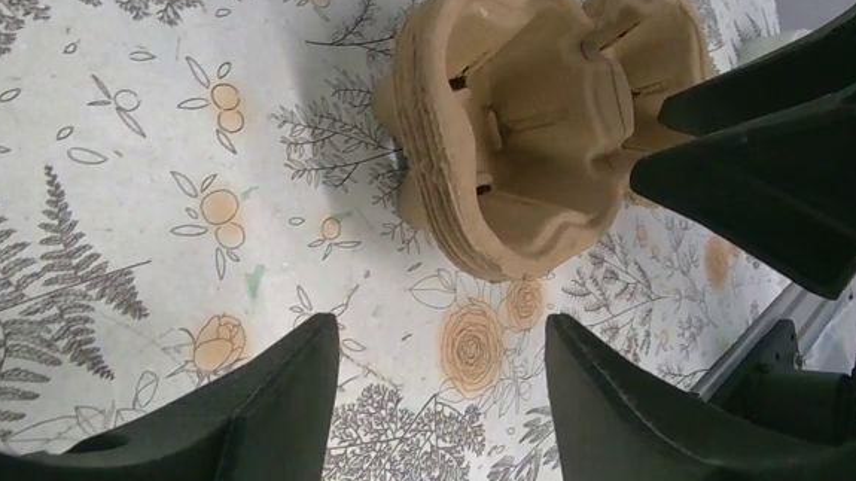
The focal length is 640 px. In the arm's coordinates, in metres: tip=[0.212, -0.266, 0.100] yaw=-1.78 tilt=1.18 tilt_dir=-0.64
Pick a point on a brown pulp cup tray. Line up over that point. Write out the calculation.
Brown pulp cup tray: at (530, 81)
Where the gripper would land: (253, 317)
Error right in the image: about 0.102 m
Error up in the image: about 0.099 m
Image right, in the arm's axes = (cos(yaw), sin(yaw)) = (cos(-1.78), sin(-1.78)) = (-0.208, -0.978)
Image up, in the arm's axes = (-sin(yaw), cos(yaw)) = (0.978, -0.208)
Move = error right * image right + error up * image up = 0.102 * (-0.208, -0.978) + 0.099 * (0.978, -0.208) = (0.076, -0.120) m
Goal = tip + move = (0.212, -0.266) + (0.076, -0.120) = (0.288, -0.386) m
Distance to move = sqrt(0.076^2 + (-0.120)^2) = 0.142 m
Already lined up (within 0.02 m)? 0.142 >= 0.02, so no
